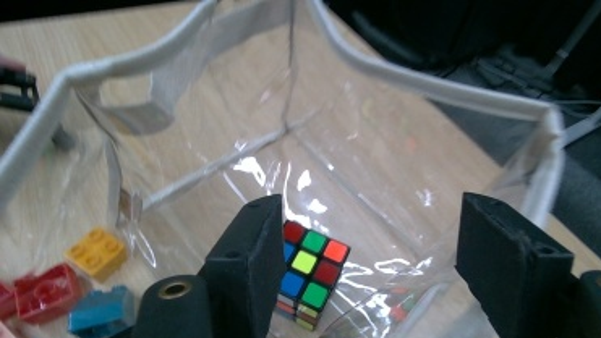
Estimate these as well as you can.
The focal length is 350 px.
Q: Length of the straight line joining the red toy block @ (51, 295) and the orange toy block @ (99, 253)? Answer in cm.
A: 3.9 centimetres
